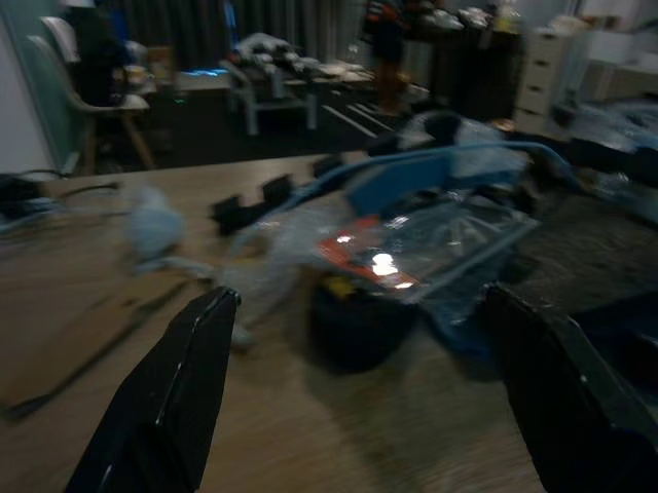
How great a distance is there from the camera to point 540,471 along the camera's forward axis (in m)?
0.078

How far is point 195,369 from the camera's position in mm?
79

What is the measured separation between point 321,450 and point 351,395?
4.3cm

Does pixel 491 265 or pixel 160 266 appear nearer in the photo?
pixel 491 265

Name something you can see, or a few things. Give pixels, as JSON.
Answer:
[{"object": "clear plastic bag", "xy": [433, 241]}]

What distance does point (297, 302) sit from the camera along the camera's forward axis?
34.7cm

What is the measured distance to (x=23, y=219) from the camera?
44.0 centimetres

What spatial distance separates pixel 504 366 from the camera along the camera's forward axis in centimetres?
9.5

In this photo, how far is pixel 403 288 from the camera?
25.8cm

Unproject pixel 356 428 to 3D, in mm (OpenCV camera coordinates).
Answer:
(13, 109, 248)

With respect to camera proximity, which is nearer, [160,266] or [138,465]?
[138,465]

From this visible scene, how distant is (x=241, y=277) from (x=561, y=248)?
24.3cm

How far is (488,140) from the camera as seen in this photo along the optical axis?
39.2 cm

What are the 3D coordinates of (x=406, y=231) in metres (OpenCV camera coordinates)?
(0.055, -0.009, 0.318)

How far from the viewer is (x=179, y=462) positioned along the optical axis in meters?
0.069

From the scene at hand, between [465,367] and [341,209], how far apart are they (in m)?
0.165

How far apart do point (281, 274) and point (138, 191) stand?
0.237 m

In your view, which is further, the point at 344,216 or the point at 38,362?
the point at 344,216
